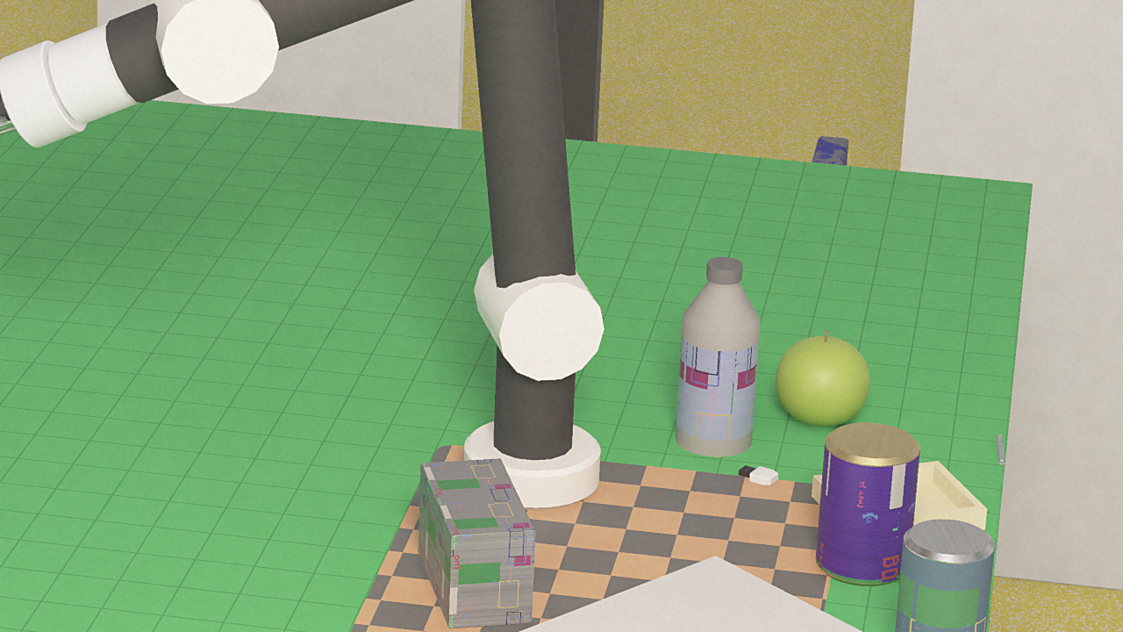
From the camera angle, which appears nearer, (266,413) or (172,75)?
(172,75)

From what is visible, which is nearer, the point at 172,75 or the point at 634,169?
the point at 172,75

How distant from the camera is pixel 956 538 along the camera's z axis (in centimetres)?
241.5

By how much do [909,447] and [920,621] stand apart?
0.208 meters

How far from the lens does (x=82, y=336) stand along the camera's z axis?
2992 millimetres

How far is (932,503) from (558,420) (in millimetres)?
316

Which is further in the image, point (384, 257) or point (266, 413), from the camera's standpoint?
point (384, 257)

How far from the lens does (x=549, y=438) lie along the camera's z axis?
106.51 inches

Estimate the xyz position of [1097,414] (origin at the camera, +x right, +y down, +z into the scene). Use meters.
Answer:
(0.690, 0.127, 4.302)

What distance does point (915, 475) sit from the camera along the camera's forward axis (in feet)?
8.484

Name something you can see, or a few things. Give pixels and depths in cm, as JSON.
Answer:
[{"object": "box", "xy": [475, 543], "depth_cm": 248.9}, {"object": "can", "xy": [866, 502], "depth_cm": 257.3}]

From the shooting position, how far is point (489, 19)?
8.411ft

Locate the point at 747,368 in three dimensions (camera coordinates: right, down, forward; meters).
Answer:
(0.155, 0.044, 2.792)

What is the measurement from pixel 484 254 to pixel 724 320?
1.613 ft

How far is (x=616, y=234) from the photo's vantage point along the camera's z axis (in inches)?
128.94

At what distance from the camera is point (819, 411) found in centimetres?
284.4

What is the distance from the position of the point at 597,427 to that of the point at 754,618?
15.92 inches

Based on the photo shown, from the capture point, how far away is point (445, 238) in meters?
3.248
